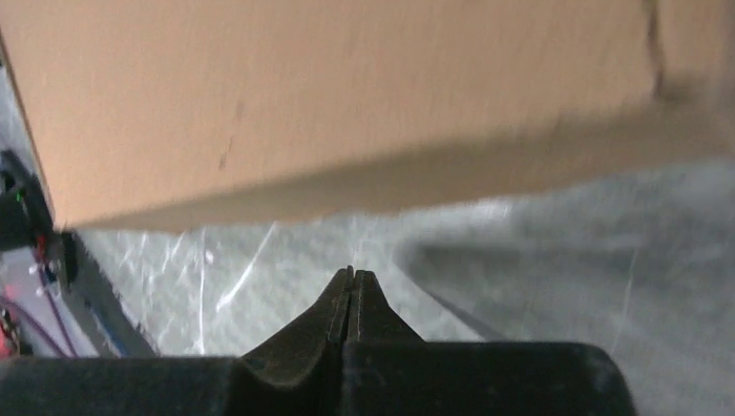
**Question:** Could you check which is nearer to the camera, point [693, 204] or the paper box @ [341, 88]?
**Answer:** the paper box @ [341, 88]

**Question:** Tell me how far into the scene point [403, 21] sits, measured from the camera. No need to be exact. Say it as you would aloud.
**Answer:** seven centimetres

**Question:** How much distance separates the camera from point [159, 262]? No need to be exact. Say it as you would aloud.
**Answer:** thirty-one centimetres

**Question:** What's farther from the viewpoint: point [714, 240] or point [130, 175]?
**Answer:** point [130, 175]

